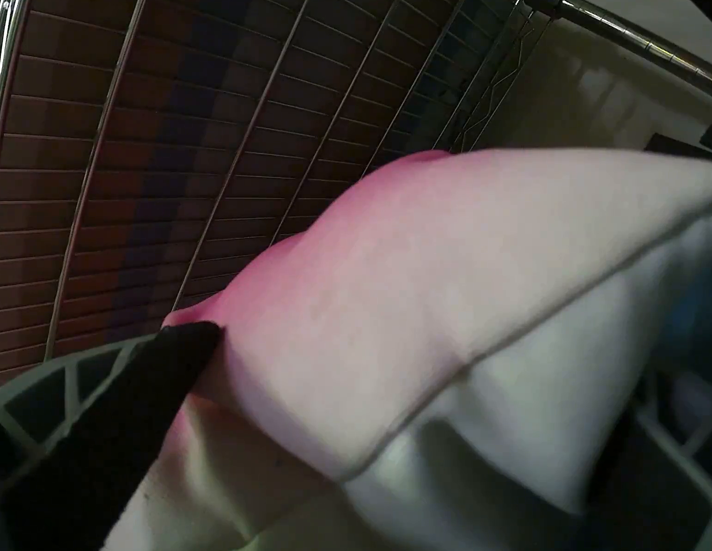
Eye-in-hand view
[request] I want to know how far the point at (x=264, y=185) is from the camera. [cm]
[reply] approx. 34.0 cm
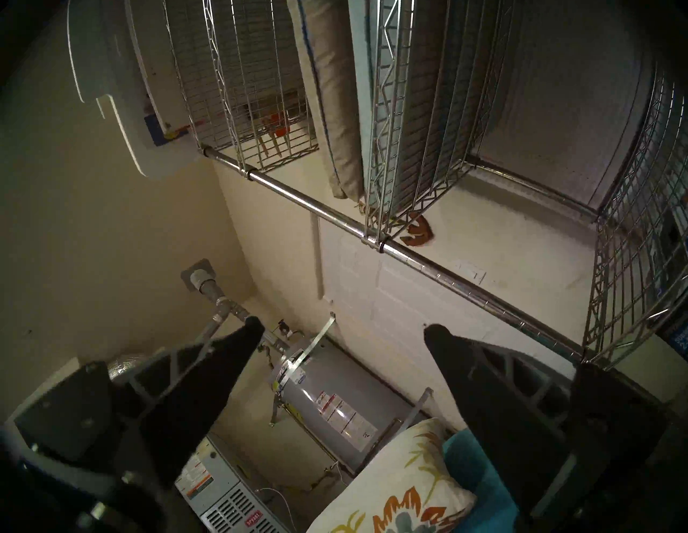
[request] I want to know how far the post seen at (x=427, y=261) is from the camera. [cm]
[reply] approx. 40.0 cm
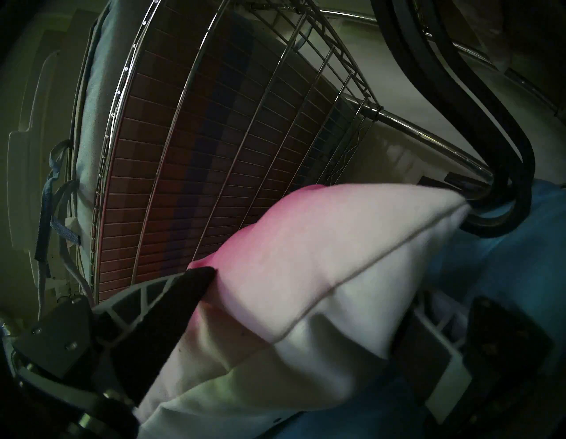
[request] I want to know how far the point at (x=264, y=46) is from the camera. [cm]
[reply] approx. 22.1 cm
